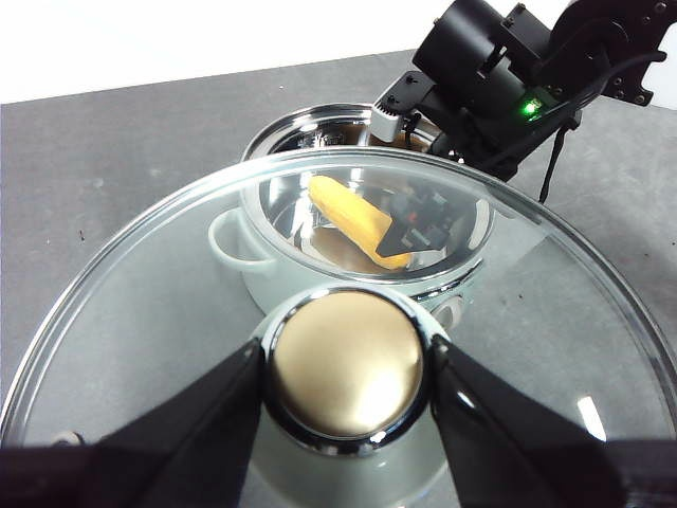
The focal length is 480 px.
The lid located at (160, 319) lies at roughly 47 centimetres from the camera.
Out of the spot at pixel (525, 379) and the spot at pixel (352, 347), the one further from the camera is the spot at pixel (525, 379).
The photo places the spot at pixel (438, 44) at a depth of 33 centimetres.
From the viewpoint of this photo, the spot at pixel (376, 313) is 12 centimetres away.
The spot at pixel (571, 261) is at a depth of 19 centimetres.
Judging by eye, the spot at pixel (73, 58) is 68 centimetres from the camera.
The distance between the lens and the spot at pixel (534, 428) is 8 centimetres.
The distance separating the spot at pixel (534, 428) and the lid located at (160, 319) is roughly 45 centimetres.
